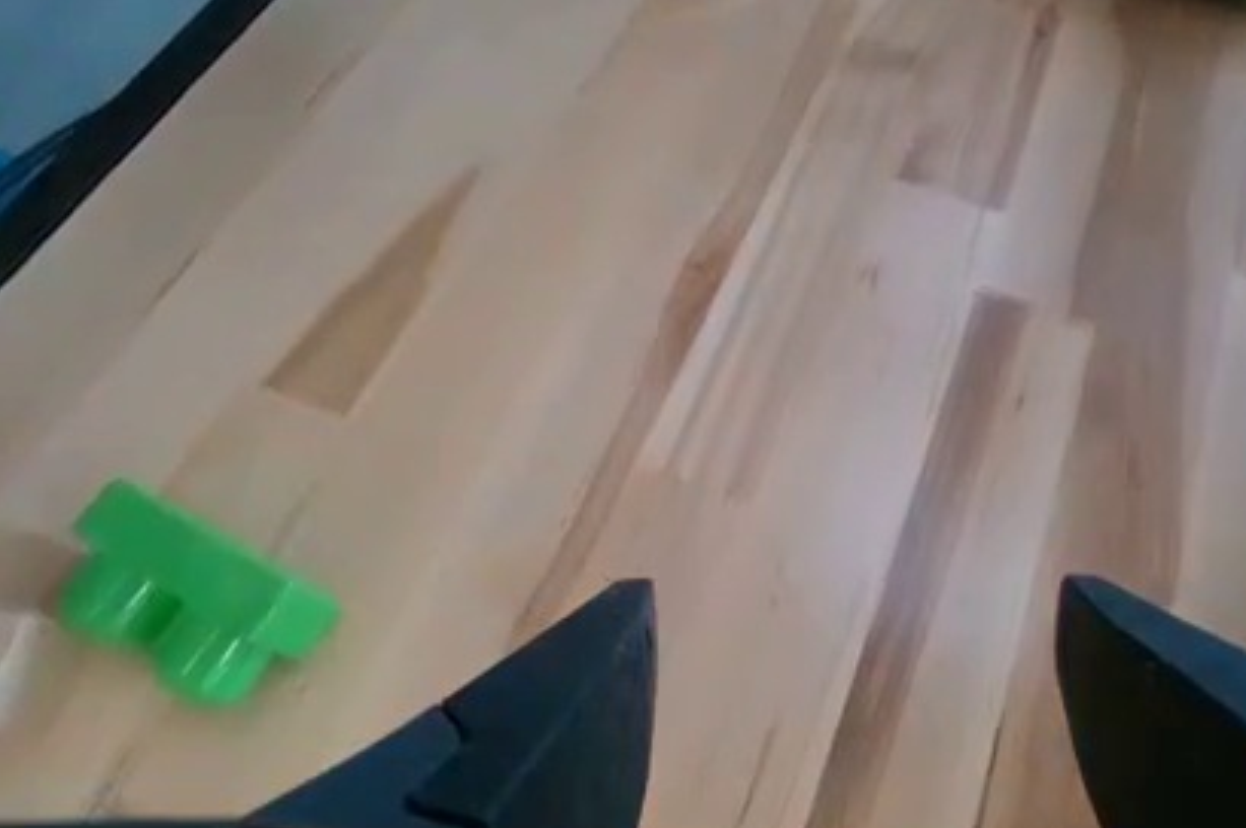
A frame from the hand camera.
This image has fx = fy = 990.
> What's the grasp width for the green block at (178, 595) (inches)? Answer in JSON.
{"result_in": 1.6}
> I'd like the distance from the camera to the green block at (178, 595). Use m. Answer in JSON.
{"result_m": 0.261}
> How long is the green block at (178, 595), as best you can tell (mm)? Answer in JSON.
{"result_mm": 60}
